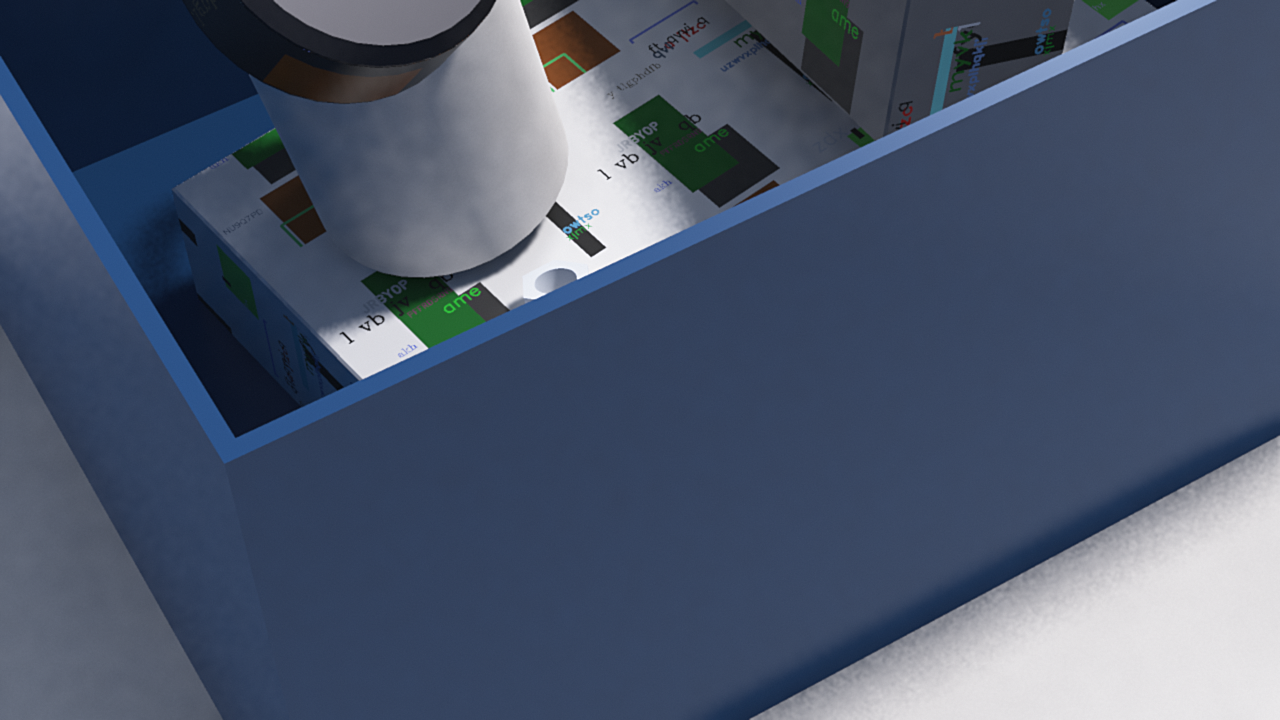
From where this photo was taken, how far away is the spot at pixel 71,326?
26.1 inches
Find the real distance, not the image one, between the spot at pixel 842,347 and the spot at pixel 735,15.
9.3 inches
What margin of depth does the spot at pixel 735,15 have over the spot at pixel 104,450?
4.5 inches
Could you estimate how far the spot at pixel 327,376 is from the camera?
30.2 inches
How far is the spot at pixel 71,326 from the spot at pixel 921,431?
8.7 inches
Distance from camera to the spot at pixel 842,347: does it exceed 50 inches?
no
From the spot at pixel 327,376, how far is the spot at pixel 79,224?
8.1 inches
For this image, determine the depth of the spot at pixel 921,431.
26.5 inches
